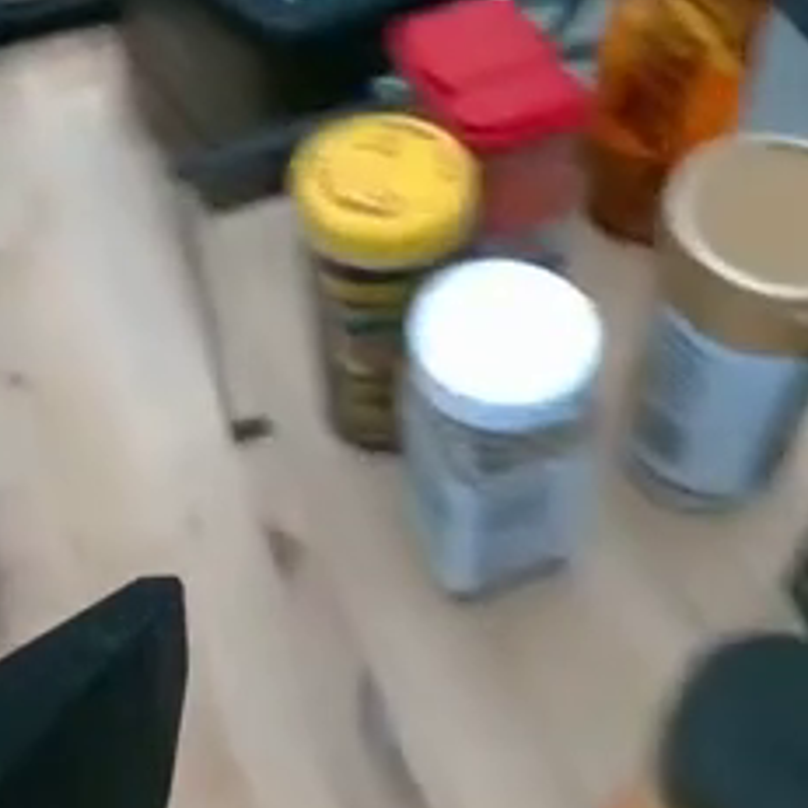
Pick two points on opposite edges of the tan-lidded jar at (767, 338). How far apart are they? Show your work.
Actual size: about 10.9 cm
Edge pixels: (745, 497), (795, 140)
Size in pixels = sqrt((795 - 745)^2 + (497 - 140)^2) = 360 px
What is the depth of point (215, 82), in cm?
55.6
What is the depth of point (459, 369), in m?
0.273
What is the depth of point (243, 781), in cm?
47.2
